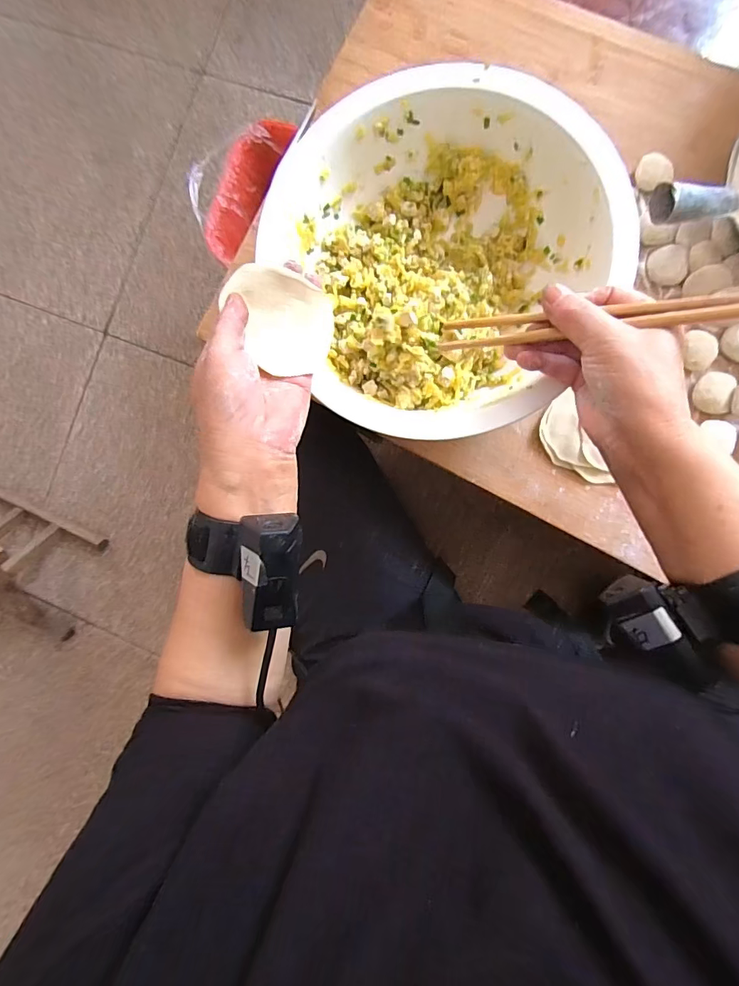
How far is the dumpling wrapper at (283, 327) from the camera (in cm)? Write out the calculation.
Edges: (275, 266), (275, 377)
Real size ~ 8.1 cm
Size in the image = 377 - 266 = 111 px
Focal length ~ 440 px
Distance = focal length * real size / size in the image = 440 * 8.1 / 111 = 32.1 cm
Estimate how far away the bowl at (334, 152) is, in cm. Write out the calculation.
Edges: (255, 251), (639, 251)
Real size ~ 33.5 cm
Size in the image = 639 - 255 = 384 px
Distance = focal length * real size / size in the image = 440 * 33.5 / 384 = 38.4 cm
